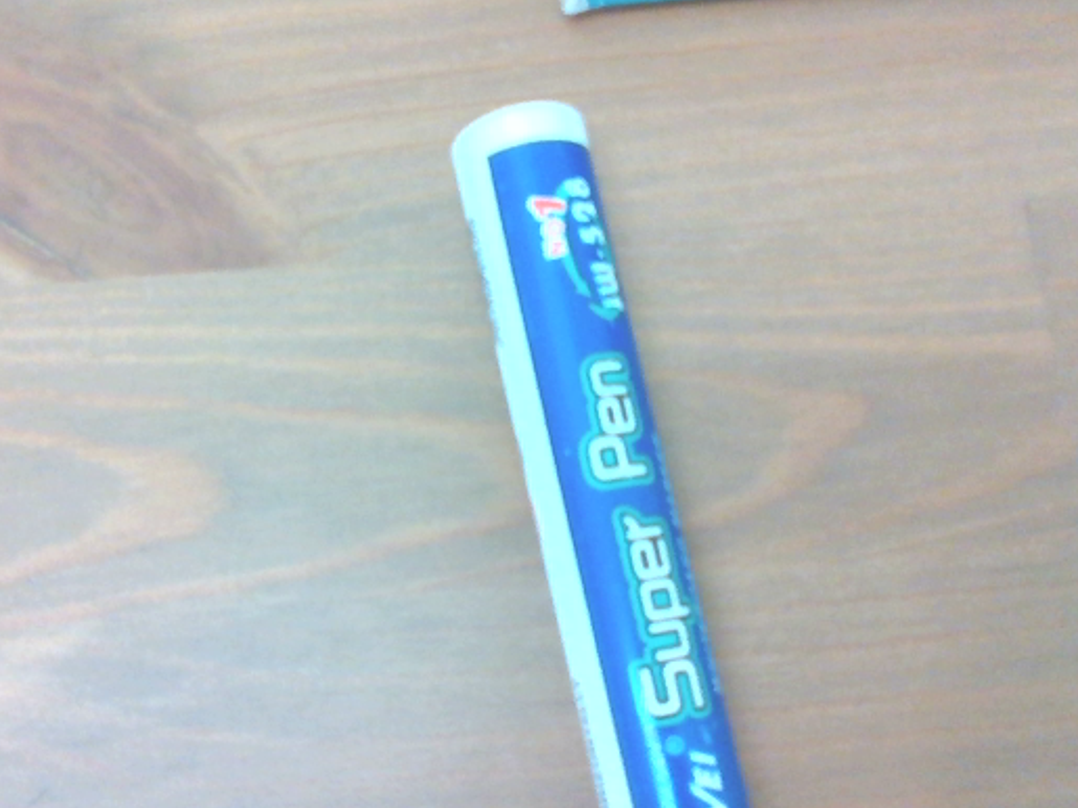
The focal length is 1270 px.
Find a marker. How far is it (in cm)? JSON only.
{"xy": [620, 547], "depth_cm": 14.4}
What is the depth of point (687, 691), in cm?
14.1
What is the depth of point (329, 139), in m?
0.17
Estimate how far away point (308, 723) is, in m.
0.15
